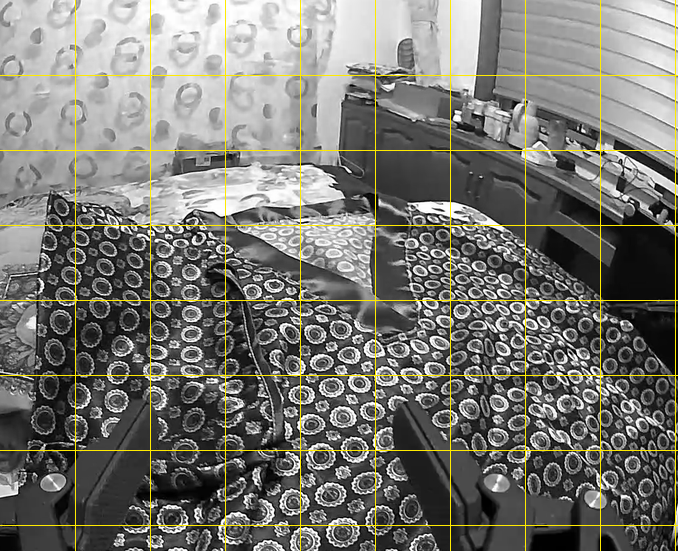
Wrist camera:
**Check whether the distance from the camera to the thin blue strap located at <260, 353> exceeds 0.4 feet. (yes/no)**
yes

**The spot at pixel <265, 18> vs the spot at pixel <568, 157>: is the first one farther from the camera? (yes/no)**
yes

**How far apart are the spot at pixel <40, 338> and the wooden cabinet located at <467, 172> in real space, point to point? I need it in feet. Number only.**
5.3

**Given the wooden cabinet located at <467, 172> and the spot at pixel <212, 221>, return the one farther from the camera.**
wooden cabinet located at <467, 172>

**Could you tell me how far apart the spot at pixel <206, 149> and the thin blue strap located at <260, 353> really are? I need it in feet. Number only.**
6.1

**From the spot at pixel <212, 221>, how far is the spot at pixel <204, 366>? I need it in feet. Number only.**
0.6

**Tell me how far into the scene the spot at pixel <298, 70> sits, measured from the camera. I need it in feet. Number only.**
6.4

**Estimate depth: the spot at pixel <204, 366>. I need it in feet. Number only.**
0.7

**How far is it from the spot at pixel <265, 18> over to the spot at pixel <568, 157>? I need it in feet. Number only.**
5.5

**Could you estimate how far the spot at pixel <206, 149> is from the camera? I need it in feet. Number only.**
6.0

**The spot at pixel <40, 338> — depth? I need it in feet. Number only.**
0.5

